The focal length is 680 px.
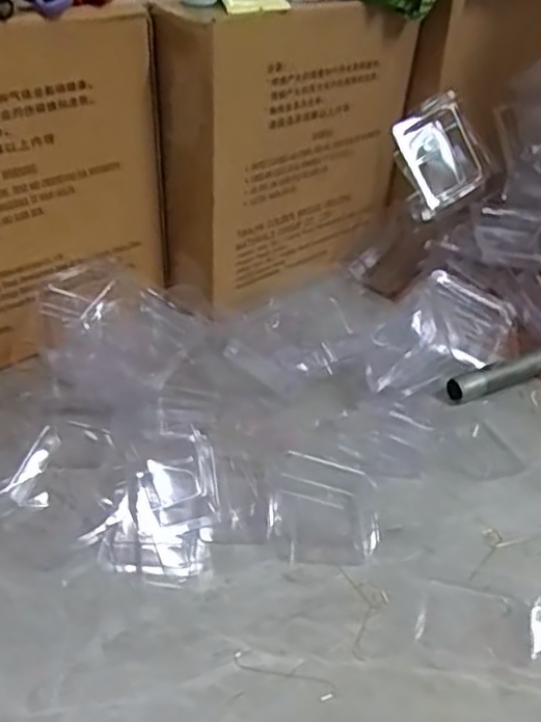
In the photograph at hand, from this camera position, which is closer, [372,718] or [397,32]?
[372,718]

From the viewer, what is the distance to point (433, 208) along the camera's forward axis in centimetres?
77.4

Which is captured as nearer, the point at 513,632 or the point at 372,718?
the point at 372,718

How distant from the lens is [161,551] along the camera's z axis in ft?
1.514

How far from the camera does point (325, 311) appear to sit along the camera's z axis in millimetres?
710

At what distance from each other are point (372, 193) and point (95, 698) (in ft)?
2.118

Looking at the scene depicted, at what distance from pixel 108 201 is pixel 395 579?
43.7cm

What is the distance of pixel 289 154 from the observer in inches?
28.35

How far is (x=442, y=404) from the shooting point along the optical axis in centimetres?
63.2

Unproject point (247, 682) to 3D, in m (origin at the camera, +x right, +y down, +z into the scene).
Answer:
(-0.014, 0.196, 0.385)

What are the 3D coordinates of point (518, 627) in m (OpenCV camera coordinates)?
(0.164, 0.180, 0.433)

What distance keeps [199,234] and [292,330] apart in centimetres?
13.3

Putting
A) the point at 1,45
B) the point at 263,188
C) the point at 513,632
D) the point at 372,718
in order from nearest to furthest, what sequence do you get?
the point at 372,718 → the point at 513,632 → the point at 1,45 → the point at 263,188

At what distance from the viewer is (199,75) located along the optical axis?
62.0 cm

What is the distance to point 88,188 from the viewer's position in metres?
0.651

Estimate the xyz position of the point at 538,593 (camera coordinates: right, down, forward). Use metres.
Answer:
(0.186, 0.165, 0.458)

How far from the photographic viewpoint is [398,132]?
0.776 metres

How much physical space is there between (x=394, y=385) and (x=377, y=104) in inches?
12.97

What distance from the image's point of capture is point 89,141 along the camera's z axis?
0.633 metres

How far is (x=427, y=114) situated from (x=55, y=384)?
487 millimetres

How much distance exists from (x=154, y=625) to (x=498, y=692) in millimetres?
219

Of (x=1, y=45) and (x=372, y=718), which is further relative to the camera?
(x=1, y=45)

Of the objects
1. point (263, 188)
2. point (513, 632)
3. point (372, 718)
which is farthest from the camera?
point (263, 188)
